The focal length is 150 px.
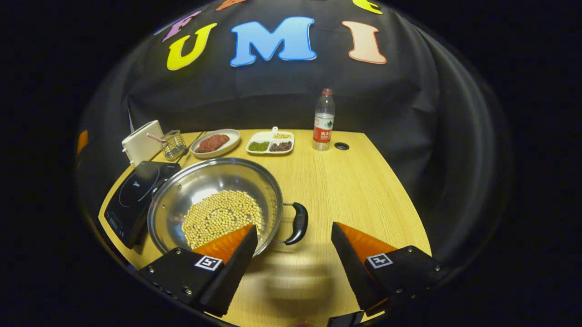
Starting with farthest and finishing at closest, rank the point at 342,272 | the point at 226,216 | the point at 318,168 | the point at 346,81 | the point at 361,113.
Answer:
the point at 361,113 > the point at 346,81 > the point at 318,168 > the point at 226,216 > the point at 342,272

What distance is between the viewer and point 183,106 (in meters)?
0.536

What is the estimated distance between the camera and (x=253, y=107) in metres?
0.560

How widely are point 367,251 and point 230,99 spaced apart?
686 millimetres

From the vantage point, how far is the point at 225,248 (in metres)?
0.090

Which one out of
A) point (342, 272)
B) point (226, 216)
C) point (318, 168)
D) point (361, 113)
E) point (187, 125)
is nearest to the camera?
point (342, 272)

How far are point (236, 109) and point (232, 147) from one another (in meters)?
0.236

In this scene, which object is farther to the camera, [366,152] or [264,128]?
[264,128]

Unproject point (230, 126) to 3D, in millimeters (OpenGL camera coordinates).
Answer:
(-292, 216, -627)

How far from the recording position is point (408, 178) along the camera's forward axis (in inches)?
22.64

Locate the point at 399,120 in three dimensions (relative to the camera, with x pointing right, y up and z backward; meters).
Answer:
(0.491, 0.242, -0.498)

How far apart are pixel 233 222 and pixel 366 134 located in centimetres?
64.4

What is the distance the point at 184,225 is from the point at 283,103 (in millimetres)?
570

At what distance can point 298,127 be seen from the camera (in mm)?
615

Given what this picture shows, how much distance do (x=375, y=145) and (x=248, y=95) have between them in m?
0.629

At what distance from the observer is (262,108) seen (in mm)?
562

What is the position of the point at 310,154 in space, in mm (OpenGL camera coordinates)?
(60, 44, -458)

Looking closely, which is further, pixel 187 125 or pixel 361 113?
pixel 187 125

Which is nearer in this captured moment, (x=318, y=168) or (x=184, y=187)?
(x=184, y=187)

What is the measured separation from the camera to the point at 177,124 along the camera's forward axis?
1.998 ft

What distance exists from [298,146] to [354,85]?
1.213 ft

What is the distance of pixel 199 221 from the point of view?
0.243 metres

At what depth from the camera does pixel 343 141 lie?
0.531 metres
